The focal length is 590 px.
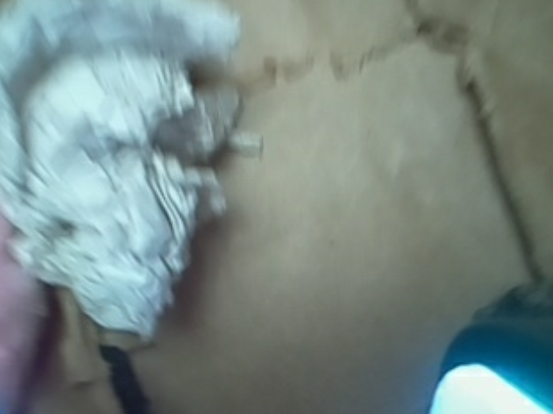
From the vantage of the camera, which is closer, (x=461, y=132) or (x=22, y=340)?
(x=22, y=340)

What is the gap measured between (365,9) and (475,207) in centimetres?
5.7

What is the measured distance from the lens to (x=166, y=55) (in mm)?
108

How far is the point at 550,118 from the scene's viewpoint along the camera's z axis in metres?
0.155

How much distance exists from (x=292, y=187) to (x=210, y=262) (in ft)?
0.091

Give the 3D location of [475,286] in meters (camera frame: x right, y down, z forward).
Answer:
(0.049, 0.020, 0.151)

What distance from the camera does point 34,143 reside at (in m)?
0.097

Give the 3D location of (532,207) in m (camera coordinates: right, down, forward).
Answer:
(0.063, 0.000, 0.152)

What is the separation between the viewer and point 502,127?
153mm

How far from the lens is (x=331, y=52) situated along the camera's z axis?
152mm

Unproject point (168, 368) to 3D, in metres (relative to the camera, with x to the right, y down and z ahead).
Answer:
(-0.026, 0.040, 0.144)

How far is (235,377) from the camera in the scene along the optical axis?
0.145 metres

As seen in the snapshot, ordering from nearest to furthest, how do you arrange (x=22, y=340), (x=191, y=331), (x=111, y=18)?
1. (x=111, y=18)
2. (x=22, y=340)
3. (x=191, y=331)

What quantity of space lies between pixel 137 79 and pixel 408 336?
0.091m

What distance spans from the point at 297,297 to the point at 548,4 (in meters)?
0.101

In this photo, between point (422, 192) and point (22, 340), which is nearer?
point (22, 340)

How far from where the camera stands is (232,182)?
0.484 feet

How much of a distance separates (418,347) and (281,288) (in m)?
0.036

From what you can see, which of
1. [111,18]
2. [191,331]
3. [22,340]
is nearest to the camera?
[111,18]

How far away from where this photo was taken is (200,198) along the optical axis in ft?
0.369

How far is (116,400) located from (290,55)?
93 mm

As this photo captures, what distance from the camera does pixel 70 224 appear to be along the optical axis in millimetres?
111

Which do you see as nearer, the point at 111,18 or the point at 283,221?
the point at 111,18
